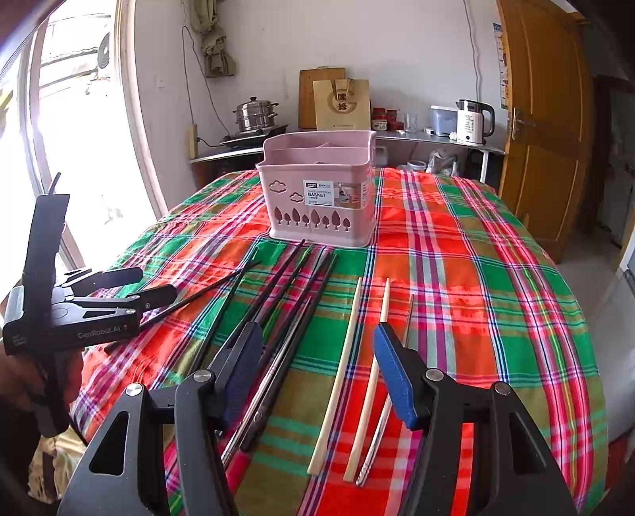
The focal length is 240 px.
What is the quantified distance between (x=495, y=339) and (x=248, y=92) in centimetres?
194.1

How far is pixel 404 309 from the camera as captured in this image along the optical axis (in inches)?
8.80

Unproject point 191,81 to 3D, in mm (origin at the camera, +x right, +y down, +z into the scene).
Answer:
(-818, -1212, 1100)

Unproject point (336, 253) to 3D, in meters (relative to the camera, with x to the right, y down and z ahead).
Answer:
(0.026, -0.016, 0.307)

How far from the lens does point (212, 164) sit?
4.822 feet

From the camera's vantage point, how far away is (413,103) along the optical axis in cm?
122.1

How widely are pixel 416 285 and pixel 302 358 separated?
0.465 ft

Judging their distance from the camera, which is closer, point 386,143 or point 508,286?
point 508,286

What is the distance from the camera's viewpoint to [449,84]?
1.058 meters

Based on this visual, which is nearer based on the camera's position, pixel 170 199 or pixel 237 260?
pixel 237 260

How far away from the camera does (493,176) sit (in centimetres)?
100.2

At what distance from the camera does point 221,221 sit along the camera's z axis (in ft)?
1.345

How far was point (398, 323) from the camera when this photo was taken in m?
0.211

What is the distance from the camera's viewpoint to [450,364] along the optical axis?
0.168m

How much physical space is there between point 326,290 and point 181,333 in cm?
16.2

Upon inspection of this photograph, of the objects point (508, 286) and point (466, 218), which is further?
point (466, 218)

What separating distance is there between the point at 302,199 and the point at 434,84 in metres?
1.546

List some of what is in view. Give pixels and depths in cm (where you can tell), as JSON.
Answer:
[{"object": "kettle", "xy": [472, 121], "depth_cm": 84.6}, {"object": "wooden door", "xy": [543, 119]}, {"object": "paper bag", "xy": [341, 103], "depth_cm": 114.0}, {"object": "pink utensil basket", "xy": [323, 191], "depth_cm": 28.6}, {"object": "plaid-covered table", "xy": [496, 278], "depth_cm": 23.5}, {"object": "steamer pot", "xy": [254, 115], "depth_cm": 123.9}]
